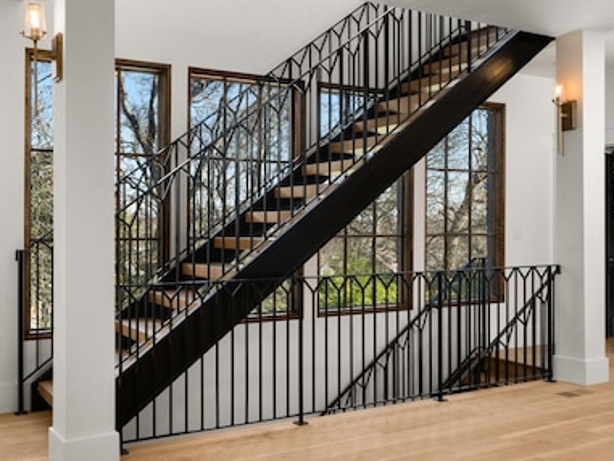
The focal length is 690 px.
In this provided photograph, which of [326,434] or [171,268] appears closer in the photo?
[326,434]

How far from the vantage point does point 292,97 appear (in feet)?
19.3

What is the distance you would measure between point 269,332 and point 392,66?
2.62m

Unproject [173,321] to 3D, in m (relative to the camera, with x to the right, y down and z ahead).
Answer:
(-0.78, 0.53, 3.97)

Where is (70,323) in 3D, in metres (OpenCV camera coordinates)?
(-1.15, 0.45, 3.26)

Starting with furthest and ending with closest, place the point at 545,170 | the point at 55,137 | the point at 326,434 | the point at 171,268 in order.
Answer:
the point at 545,170, the point at 171,268, the point at 326,434, the point at 55,137

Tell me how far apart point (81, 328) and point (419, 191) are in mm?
4286

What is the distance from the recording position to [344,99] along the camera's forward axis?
20.5ft

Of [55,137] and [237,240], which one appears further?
[237,240]

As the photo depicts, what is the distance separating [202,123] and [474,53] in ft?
7.88

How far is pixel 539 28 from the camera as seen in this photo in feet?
17.6

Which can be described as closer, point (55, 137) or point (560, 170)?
point (55, 137)

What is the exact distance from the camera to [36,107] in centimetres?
453

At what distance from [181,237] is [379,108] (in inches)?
80.2

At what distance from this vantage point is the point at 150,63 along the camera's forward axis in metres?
5.15

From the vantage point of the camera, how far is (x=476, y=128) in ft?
24.4

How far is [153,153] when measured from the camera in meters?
5.24

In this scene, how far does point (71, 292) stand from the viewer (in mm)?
3255

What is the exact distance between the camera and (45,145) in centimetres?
473

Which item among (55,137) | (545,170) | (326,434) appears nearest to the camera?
(55,137)

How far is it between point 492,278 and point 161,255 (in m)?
3.83

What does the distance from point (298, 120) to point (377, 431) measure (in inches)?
110

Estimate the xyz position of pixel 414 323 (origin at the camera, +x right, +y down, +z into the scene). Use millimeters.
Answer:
(1038, 899, 6815)
